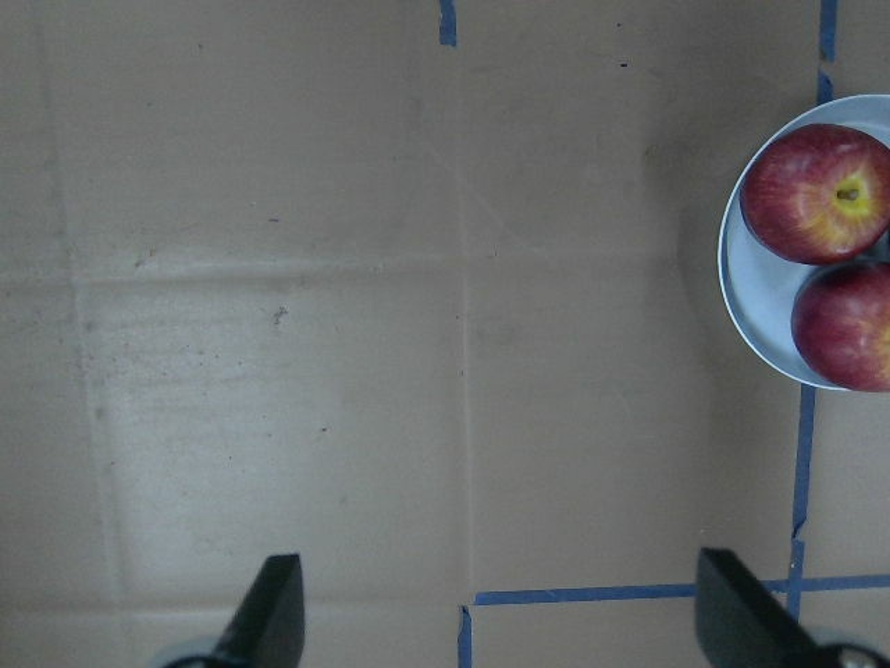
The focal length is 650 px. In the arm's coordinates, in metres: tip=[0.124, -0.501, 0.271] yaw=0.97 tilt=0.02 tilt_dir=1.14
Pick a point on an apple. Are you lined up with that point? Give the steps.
Apple: pixel (814, 198)
Going straight down, the gripper lands at: (460, 381)
Error right in the picture ~ 0.189 m
Error up in the picture ~ 0.108 m
Picture right, in the arm's axes = (cos(yaw), sin(yaw)) = (cos(0.97), sin(0.97)) = (0.565, 0.825)
Picture up, in the arm's axes = (-sin(yaw), cos(yaw)) = (-0.825, 0.565)
Move = error right * picture right + error up * picture up = 0.189 * (0.565, 0.825) + 0.108 * (-0.825, 0.565) = (0.018, 0.217) m
New position = tip + move = (0.124, -0.501) + (0.018, 0.217) = (0.142, -0.284) m
Length of the move = sqrt(0.018**2 + 0.217**2) = 0.218 m
Lined up (within 0.02 m)? 0.218 >= 0.02, so no
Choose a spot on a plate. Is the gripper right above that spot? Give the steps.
Plate: pixel (761, 284)
Going straight down, the gripper lands at: (460, 381)
Error right in the picture ~ 0.195 m
Error up in the picture ~ 0.060 m
Picture right, in the arm's axes = (cos(yaw), sin(yaw)) = (cos(0.97), sin(0.97)) = (0.565, 0.825)
Picture up, in the arm's axes = (-sin(yaw), cos(yaw)) = (-0.825, 0.565)
Move = error right * picture right + error up * picture up = 0.195 * (0.565, 0.825) + 0.060 * (-0.825, 0.565) = (0.061, 0.195) m
New position = tip + move = (0.124, -0.501) + (0.061, 0.195) = (0.185, -0.306) m
Length of the move = sqrt(0.061**2 + 0.195**2) = 0.204 m
Lined up (within 0.02 m)? 0.204 >= 0.02, so no
